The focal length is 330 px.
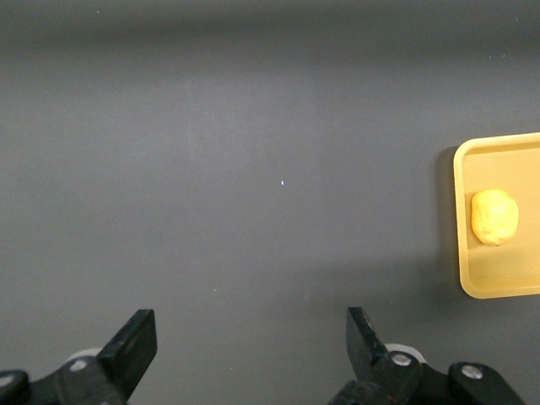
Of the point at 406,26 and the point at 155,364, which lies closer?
the point at 406,26

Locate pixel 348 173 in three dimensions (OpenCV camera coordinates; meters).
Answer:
(0.128, -0.056, 0.557)

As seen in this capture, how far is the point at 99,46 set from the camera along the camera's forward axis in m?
0.550

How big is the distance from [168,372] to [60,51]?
59.0cm

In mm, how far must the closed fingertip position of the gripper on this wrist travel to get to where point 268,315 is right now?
429

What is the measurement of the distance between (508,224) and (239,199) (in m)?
0.432

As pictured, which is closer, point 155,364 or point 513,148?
point 513,148

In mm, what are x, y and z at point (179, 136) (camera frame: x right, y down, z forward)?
(-159, -119, 557)

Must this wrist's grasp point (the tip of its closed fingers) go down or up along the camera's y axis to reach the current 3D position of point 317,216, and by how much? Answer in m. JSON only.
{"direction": "up", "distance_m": 0.045}

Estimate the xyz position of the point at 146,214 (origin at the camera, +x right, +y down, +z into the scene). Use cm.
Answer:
(-21.9, 1.5, 56.6)

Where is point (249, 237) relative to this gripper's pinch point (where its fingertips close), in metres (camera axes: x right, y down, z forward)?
(-0.030, -0.008, 0.402)

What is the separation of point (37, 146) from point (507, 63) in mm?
811

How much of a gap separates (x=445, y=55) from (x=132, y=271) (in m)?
0.650

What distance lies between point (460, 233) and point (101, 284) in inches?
24.56

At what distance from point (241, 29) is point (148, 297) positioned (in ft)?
1.603

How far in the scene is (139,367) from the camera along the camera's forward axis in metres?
0.134

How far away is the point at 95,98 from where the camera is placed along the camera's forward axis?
555 millimetres

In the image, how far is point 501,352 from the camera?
571 millimetres

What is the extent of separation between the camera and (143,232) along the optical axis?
1.864 feet

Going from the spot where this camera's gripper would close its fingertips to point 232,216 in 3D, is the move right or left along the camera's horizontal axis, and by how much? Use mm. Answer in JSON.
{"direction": "left", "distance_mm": 59}

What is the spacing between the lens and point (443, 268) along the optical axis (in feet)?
1.850

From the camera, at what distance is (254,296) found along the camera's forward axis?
0.572m

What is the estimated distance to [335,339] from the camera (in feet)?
1.884

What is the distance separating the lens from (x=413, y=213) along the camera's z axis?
22.01 inches
